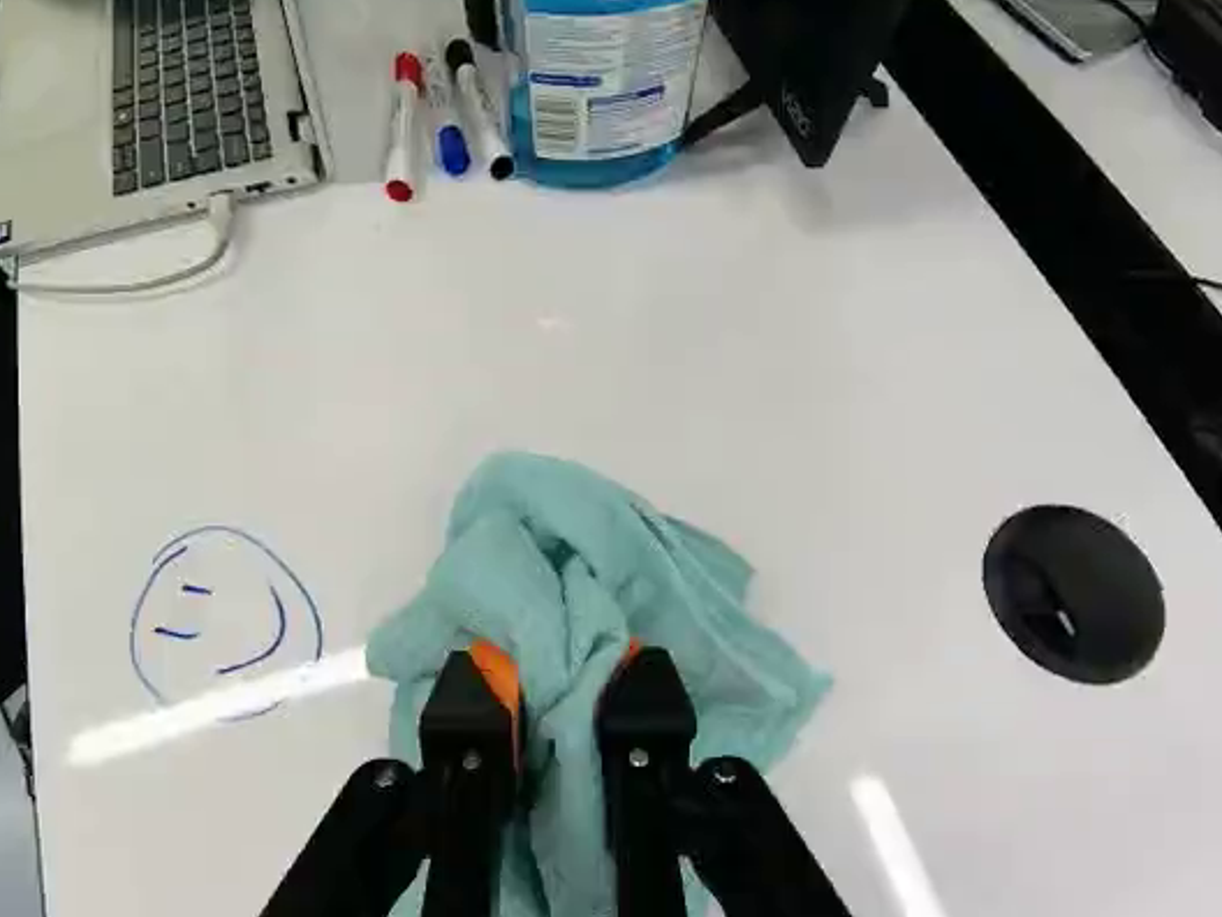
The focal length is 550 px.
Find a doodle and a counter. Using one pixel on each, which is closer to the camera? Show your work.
Doodle: pixel (225, 624), depth ~ 26.7 cm
Counter: pixel (838, 399), depth ~ 30.3 cm
Compare the depths: 26.7 < 30.3
Answer: doodle
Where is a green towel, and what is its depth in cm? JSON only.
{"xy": [607, 554], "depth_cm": 15.6}
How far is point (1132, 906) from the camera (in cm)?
22.6
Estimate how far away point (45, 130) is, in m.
0.353
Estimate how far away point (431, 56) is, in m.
0.374
